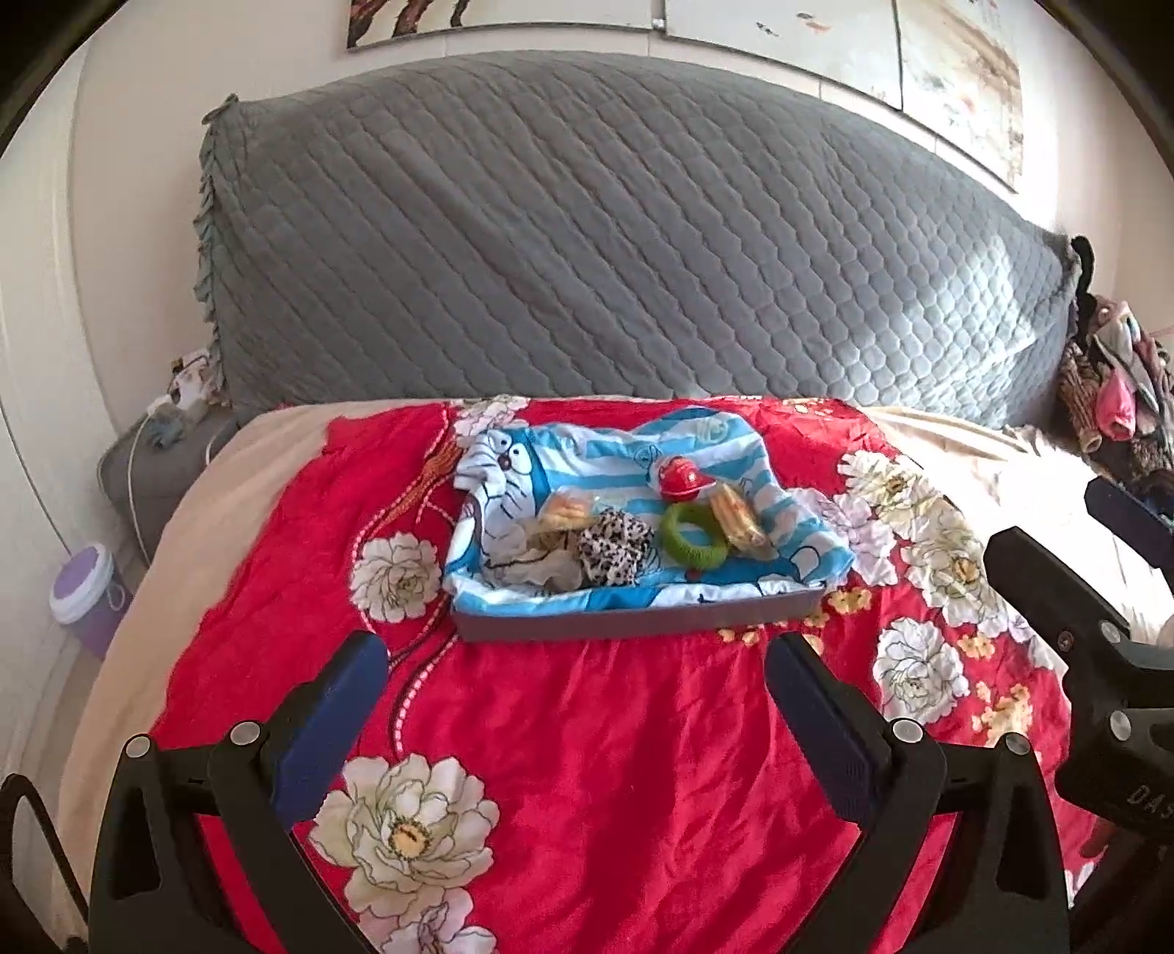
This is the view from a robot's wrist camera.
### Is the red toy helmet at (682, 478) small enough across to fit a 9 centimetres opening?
yes

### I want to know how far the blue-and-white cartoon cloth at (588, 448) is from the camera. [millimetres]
About 488 millimetres from the camera.

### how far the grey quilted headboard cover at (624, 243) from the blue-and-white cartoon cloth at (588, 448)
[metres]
It comes to 0.344 metres.

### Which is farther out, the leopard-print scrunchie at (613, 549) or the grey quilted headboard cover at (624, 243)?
Farther: the grey quilted headboard cover

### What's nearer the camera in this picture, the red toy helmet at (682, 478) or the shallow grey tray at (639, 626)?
Should be the shallow grey tray.

